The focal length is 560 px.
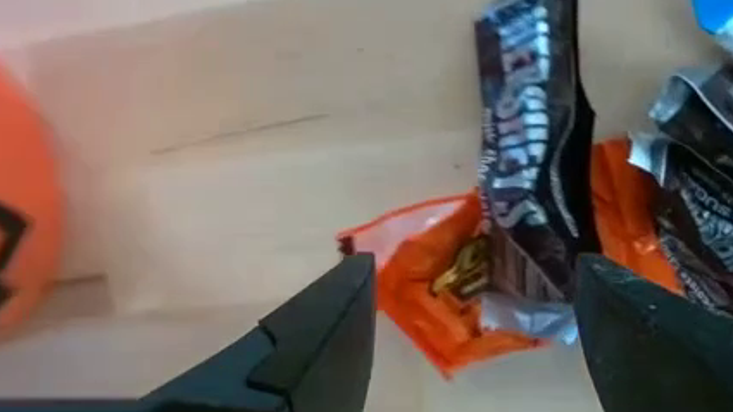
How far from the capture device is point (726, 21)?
4.66 inches

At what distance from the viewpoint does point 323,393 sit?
0.241 ft

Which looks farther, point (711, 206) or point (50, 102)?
point (50, 102)

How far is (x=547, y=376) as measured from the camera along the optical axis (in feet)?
0.50

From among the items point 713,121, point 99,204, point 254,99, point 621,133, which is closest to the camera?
point 713,121

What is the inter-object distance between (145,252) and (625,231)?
143mm

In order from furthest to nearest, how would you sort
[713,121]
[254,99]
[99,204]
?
[99,204], [254,99], [713,121]

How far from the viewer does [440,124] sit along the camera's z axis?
153 millimetres

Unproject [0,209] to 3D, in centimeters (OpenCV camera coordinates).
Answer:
(-9.9, 0.1, 16.5)

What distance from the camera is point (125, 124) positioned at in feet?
0.59

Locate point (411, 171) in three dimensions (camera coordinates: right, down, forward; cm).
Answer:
(1.3, -1.0, 15.7)

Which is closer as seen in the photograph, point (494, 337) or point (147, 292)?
point (494, 337)

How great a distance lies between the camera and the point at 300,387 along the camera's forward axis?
0.215 feet

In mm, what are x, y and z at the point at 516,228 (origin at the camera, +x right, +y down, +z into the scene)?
(33, 5, 120)

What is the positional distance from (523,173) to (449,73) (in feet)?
0.14

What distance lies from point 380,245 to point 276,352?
3.05 inches

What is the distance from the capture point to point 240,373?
66 mm

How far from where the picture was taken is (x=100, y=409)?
0.127 feet

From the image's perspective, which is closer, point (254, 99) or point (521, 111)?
point (521, 111)

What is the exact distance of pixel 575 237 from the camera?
0.389ft

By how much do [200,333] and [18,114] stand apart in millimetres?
84

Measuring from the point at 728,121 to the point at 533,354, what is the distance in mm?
80

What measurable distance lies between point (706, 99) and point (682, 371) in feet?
0.24
